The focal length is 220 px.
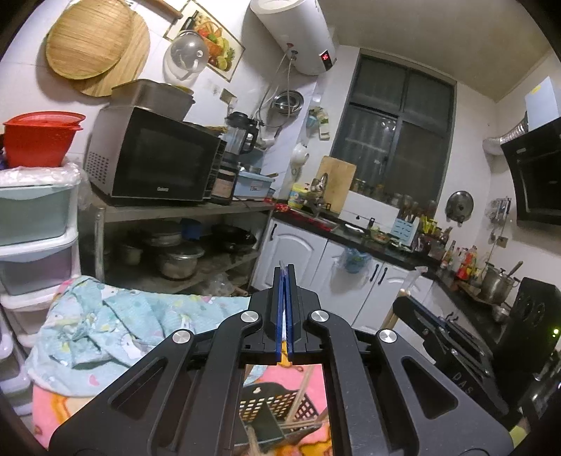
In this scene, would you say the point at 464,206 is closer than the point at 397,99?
Yes

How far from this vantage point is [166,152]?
22.60 inches

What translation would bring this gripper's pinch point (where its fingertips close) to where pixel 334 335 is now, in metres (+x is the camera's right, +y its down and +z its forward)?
(0.019, 0.003, -0.065)

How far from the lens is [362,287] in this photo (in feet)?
4.409

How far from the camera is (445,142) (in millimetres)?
1560

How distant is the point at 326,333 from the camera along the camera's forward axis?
68 millimetres

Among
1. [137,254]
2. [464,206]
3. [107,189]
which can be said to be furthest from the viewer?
[464,206]

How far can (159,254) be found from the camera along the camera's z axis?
2.649ft

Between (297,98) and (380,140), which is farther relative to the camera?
(380,140)

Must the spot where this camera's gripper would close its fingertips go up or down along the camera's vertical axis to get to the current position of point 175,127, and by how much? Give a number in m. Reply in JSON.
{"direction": "up", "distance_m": 0.330}

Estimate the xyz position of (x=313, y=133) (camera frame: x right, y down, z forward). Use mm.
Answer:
(315, -856, 1910)

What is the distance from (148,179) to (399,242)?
1823mm

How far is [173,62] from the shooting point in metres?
0.703

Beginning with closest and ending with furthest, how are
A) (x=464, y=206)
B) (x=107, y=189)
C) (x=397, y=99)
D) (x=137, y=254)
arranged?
(x=107, y=189), (x=137, y=254), (x=464, y=206), (x=397, y=99)

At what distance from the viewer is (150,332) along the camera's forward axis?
1.138 ft

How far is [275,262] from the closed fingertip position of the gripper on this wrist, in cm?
144.1

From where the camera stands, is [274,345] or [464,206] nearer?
[274,345]

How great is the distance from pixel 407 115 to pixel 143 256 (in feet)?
7.990

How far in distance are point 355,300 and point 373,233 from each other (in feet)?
1.880

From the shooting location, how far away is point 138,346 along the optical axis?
315 millimetres

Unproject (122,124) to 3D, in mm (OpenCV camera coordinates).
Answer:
(-426, -267, 424)

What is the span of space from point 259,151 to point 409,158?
4.652 feet

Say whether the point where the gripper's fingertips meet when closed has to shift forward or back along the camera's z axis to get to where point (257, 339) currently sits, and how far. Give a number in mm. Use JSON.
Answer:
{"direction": "back", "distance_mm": 61}

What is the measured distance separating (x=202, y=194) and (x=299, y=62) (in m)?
1.371

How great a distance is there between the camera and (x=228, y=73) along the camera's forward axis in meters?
1.069

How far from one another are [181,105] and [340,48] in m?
2.135

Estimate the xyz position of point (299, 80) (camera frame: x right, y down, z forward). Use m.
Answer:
(0.170, -1.261, 1.606)
